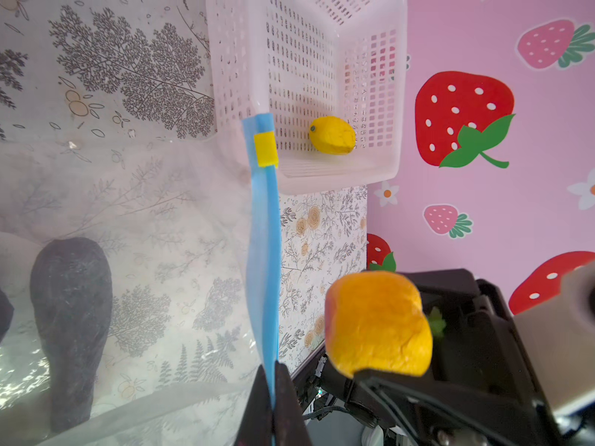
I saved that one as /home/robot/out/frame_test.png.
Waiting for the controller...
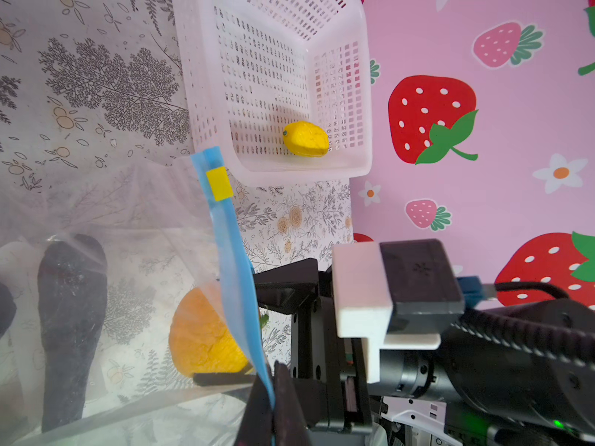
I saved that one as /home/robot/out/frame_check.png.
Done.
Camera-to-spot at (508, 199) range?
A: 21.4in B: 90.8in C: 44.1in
A

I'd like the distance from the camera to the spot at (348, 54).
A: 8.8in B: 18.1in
B

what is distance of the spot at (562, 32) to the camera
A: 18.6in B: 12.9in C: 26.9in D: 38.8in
A

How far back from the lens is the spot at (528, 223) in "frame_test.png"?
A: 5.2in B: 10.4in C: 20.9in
C

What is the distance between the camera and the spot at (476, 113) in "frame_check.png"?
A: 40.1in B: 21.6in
B

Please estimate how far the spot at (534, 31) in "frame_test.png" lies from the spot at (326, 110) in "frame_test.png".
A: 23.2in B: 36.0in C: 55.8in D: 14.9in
D

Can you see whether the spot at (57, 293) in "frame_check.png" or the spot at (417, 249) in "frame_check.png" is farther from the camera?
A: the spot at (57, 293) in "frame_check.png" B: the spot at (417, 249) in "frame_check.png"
A

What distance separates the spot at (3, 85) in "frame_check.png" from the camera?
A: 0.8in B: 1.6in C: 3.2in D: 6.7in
D

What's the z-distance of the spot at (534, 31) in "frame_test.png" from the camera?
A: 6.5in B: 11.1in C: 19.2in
C

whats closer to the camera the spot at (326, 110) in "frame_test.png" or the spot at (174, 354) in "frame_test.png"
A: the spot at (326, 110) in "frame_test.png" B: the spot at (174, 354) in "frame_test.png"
B

